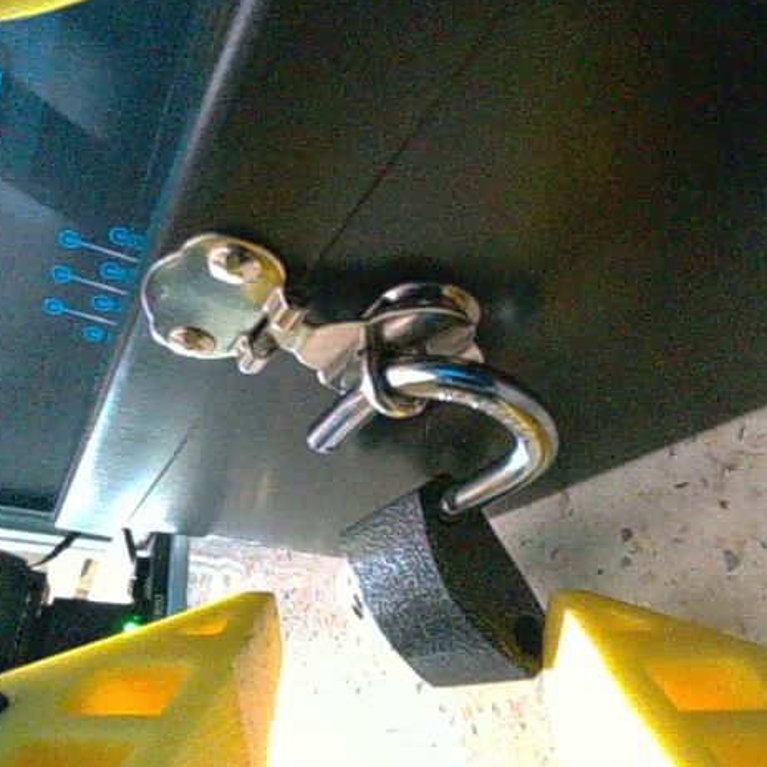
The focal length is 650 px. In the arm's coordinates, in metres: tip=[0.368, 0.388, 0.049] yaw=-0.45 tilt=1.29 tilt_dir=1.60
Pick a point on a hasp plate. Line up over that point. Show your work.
Hasp plate: pixel (209, 294)
Spot straight below the gripper: (424, 625)
Offset right in the picture: about 0.024 m (measured in the arm's xy plane; from this camera angle, the point appears left of the landing spot)
Offset up in the picture: about 0.027 m
Picture right, in the arm's axes = (cos(yaw), sin(yaw)) = (cos(-0.45), sin(-0.45)) = (0.900, -0.435)
Picture up, in the arm's axes = (-sin(yaw), cos(yaw)) = (0.435, 0.900)
Move = offset right * picture right + offset up * picture up = 0.024 * (0.900, -0.435) + 0.027 * (0.435, 0.900) = (0.033, 0.014) m
New position = tip + move = (0.368, 0.388) + (0.033, 0.014) = (0.401, 0.402) m
Length of the move = sqrt(0.033^2 + 0.014^2) = 0.036 m
Lined up before moving (within 0.02 m)? 0.036 >= 0.02, so no
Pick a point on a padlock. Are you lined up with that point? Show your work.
Padlock: pixel (441, 585)
Spot straight below the gripper: (424, 625)
Offset right in the picture: about 0.005 m
Offset up in the picture: about 0.005 m
Picture right, in the arm's axes = (cos(yaw), sin(yaw)) = (cos(-0.45), sin(-0.45)) = (0.900, -0.435)
Picture up, in the arm's axes = (-sin(yaw), cos(yaw)) = (0.435, 0.900)
Move = offset right * picture right + offset up * picture up = 0.005 * (0.900, -0.435) + 0.005 * (0.435, 0.900) = (0.007, 0.002) m
New position = tip + move = (0.368, 0.388) + (0.007, 0.002) = (0.375, 0.390) m
Length of the move = sqrt(0.007^2 + 0.002^2) = 0.007 m
Lined up (within 0.02 m)? 0.007 < 0.02, so yes
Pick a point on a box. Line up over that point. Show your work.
Box: pixel (617, 178)
Spot straight below the gripper: (424, 625)
Offset right in the picture: about 0.056 m
Offset up in the picture: about 0.031 m
Picture right, in the arm's axes = (cos(yaw), sin(yaw)) = (cos(-0.45), sin(-0.45)) = (0.900, -0.435)
Picture up, in the arm's axes = (-sin(yaw), cos(yaw)) = (0.435, 0.900)
Move = offset right * picture right + offset up * picture up = 0.056 * (0.900, -0.435) + 0.031 * (0.435, 0.900) = (0.064, 0.004) m
New position = tip + move = (0.368, 0.388) + (0.064, 0.004) = (0.432, 0.392) m
Length of the move = sqrt(0.064^2 + 0.004^2) = 0.064 m
Lined up before moving (within 0.02 m)? 0.064 >= 0.02, so no
